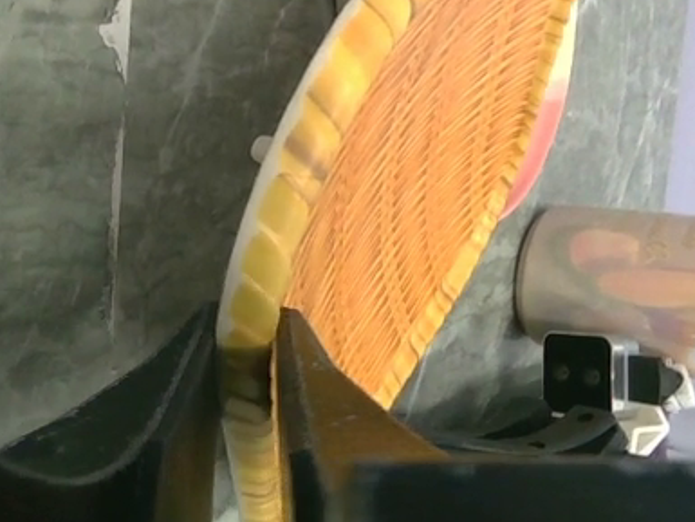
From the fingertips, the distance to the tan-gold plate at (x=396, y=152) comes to 3.4 in.
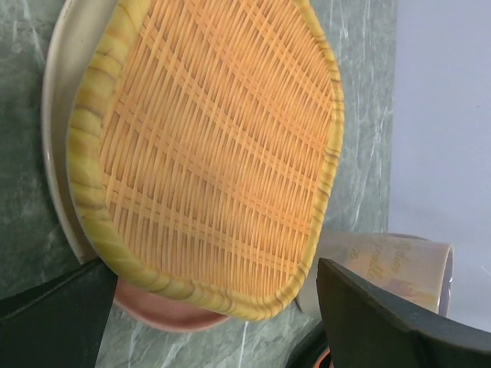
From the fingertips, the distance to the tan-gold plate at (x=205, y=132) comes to 2.9 in.
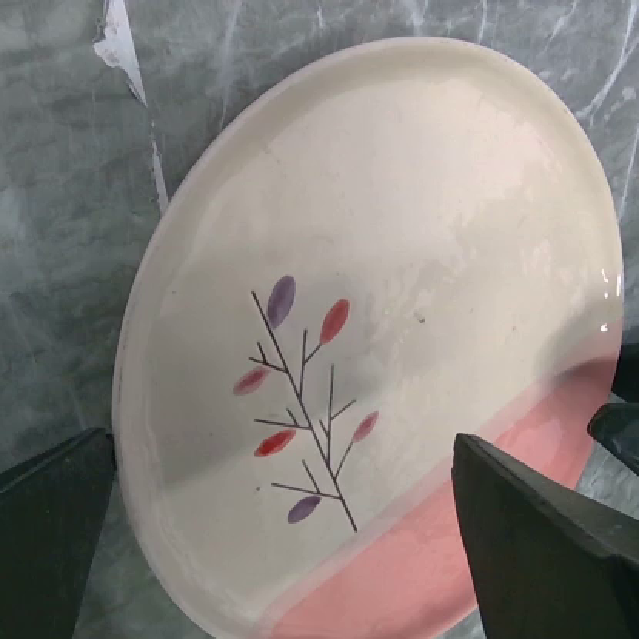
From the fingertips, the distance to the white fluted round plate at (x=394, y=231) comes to 3.1 in.
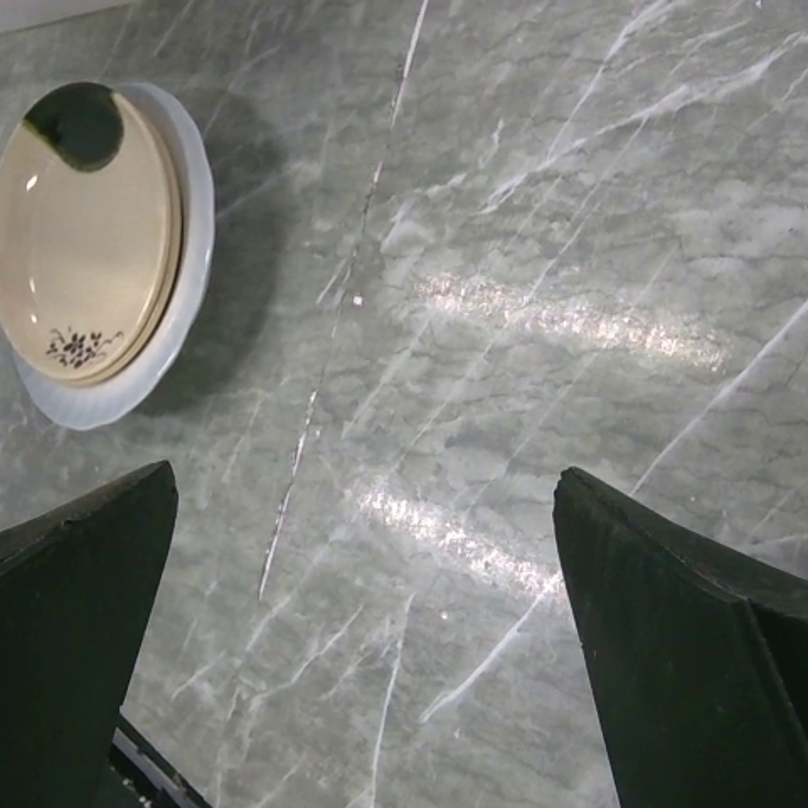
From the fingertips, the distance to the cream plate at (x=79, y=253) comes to 11.0 in.
